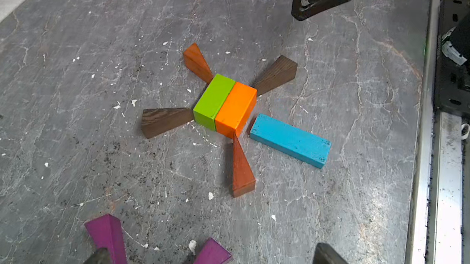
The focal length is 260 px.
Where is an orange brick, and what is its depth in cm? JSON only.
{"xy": [234, 113], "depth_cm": 30.9}
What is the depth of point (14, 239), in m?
0.290
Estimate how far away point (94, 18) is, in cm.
46.6
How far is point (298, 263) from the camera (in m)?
0.253
